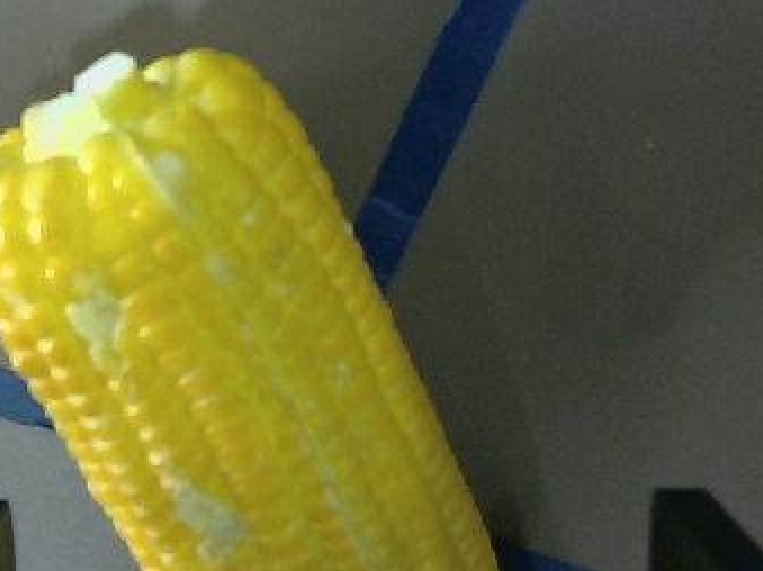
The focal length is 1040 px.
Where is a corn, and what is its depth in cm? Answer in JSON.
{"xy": [237, 390], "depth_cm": 13.3}
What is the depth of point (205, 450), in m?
0.14
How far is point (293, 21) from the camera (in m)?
0.17
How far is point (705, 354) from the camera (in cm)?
18.2
